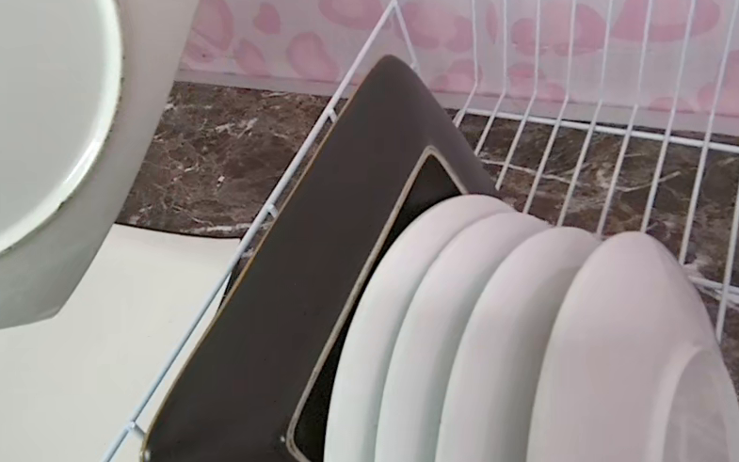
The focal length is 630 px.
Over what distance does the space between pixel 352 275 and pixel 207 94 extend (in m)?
0.475

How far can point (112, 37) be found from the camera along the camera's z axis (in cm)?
21.8

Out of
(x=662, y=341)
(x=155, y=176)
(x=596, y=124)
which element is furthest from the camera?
(x=155, y=176)

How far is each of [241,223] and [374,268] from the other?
311 millimetres

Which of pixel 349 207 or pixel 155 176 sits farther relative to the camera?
pixel 155 176

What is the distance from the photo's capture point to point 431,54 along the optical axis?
58.3 centimetres

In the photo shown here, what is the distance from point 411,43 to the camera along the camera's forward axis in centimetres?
58.1

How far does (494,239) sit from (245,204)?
1.091 feet

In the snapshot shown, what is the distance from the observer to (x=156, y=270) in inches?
20.28

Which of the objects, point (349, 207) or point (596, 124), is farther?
point (596, 124)

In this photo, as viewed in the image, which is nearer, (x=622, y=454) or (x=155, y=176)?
(x=622, y=454)

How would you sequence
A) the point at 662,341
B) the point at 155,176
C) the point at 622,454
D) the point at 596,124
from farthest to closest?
the point at 155,176, the point at 596,124, the point at 662,341, the point at 622,454

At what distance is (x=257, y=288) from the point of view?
0.746 ft

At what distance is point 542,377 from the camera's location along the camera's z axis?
213mm

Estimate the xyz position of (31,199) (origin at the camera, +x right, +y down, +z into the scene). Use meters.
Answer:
(-0.127, -0.011, 0.229)

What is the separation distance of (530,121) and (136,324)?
0.357 m

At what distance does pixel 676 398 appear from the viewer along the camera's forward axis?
0.239 meters

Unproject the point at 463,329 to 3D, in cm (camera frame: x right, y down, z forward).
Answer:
(3.4, 3.4, 23.5)

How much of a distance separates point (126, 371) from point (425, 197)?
0.979 feet

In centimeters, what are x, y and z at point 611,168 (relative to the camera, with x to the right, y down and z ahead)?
(18.3, -4.5, 49.3)

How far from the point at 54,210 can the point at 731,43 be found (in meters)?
0.470

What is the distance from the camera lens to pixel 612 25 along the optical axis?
0.497 meters

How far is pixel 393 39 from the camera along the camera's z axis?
0.587 m
